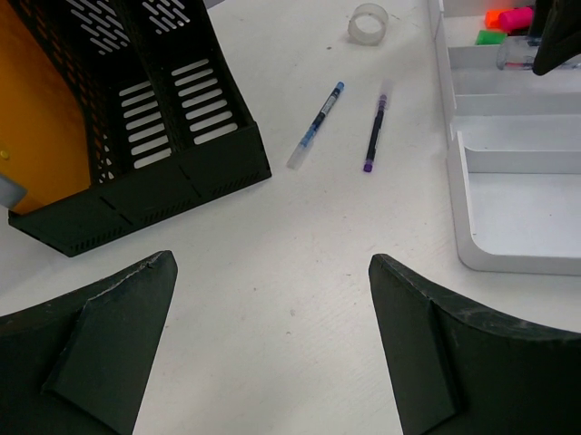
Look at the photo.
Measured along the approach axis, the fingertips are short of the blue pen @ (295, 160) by 240 millimeters.
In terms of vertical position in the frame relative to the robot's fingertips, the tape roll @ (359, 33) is further up.
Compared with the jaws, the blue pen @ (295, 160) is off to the right.
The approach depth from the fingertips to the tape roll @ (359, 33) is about 425 millimeters.
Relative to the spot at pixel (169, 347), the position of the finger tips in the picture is higher.
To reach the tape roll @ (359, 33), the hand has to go right.
